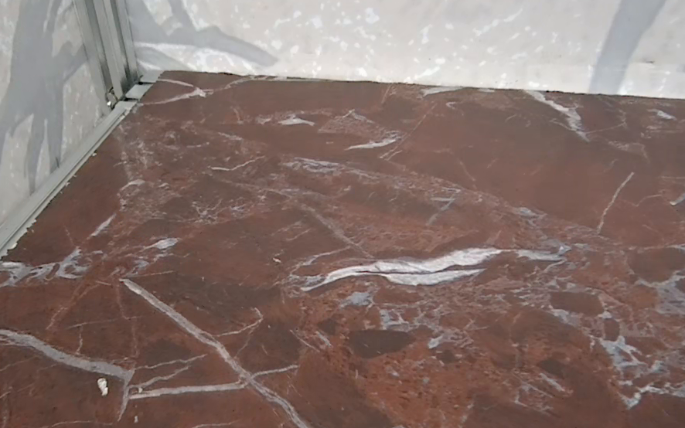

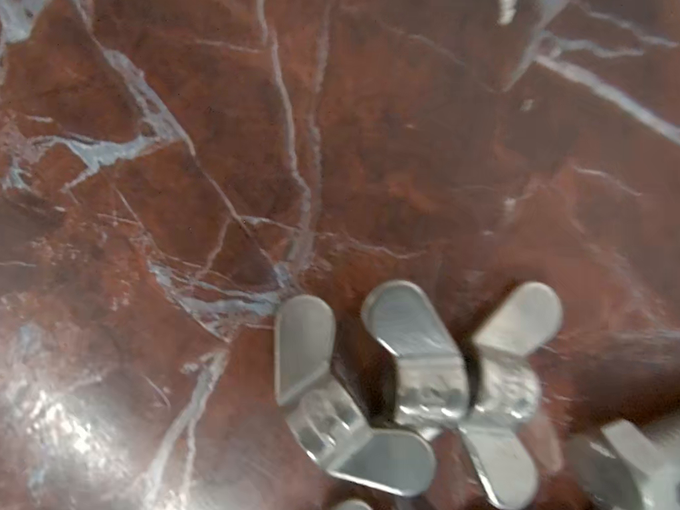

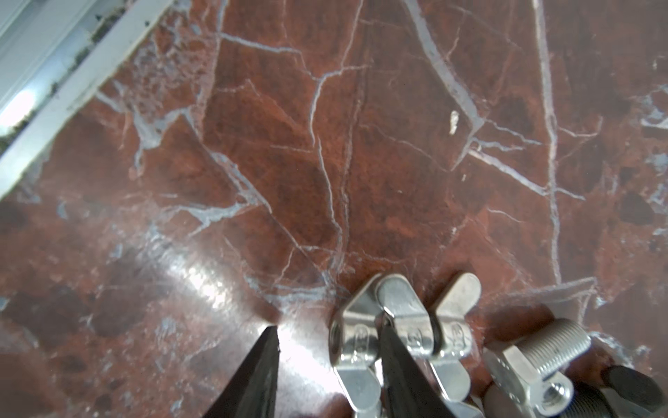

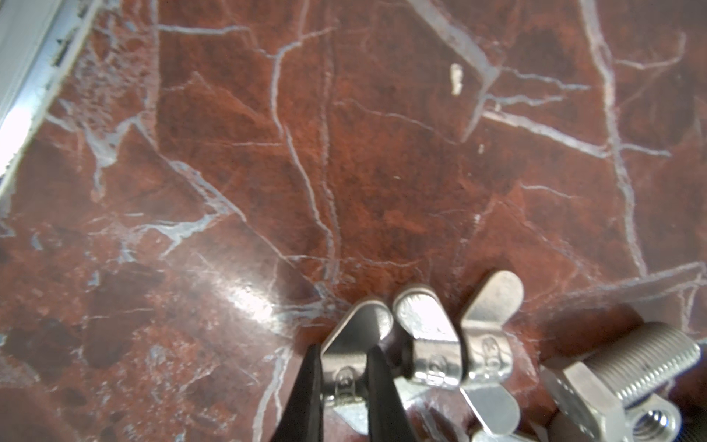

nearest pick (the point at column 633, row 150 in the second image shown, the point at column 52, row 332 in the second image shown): point at column 52, row 332 in the second image shown
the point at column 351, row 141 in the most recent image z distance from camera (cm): 8.4
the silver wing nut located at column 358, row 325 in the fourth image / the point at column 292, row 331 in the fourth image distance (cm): 2.7
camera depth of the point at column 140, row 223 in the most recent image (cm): 8.6
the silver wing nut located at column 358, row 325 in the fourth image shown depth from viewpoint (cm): 8.7
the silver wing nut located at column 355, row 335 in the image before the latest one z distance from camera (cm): 9.6
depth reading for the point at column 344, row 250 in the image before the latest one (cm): 10.3
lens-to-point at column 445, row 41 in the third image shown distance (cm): 9.3
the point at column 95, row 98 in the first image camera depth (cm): 46.4
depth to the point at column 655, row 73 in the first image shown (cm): 43.7
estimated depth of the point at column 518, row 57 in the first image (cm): 44.2
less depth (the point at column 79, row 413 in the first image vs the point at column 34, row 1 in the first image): point at column 79, row 413 in the first image
